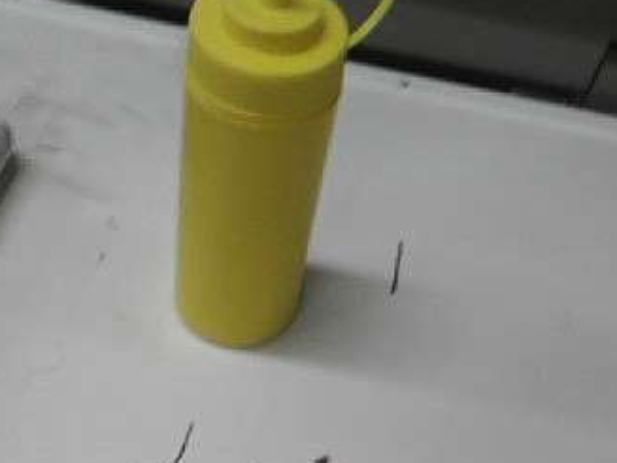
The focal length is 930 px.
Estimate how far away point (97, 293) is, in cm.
47.2
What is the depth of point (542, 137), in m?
0.589
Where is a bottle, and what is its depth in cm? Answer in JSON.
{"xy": [265, 33], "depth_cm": 32.9}
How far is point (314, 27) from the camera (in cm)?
33.7
